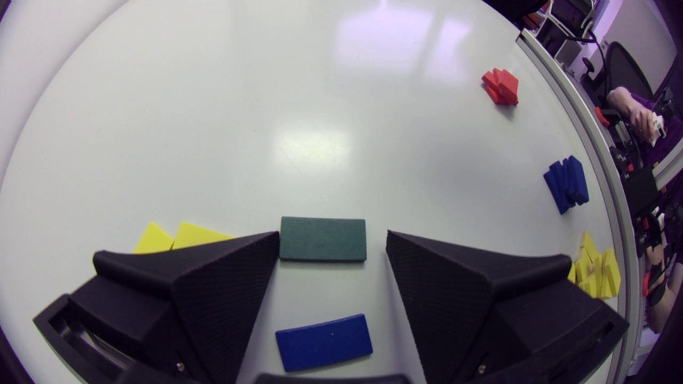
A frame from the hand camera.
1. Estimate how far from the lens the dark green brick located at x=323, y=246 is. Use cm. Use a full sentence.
The depth of the dark green brick located at x=323, y=246 is 11.2cm.
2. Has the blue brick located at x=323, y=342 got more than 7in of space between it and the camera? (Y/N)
N
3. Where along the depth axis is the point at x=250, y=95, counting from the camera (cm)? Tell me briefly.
The point at x=250, y=95 appears at a camera distance of 16.0cm.
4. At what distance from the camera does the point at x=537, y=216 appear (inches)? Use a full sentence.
The point at x=537, y=216 has a depth from the camera of 5.4in.
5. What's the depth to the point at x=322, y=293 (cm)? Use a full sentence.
Seen from the camera, the point at x=322, y=293 lies at a depth of 10.6cm.
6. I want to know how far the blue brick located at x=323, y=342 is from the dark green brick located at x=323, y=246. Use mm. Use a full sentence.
As the crow flies, the blue brick located at x=323, y=342 to the dark green brick located at x=323, y=246 is 47mm.
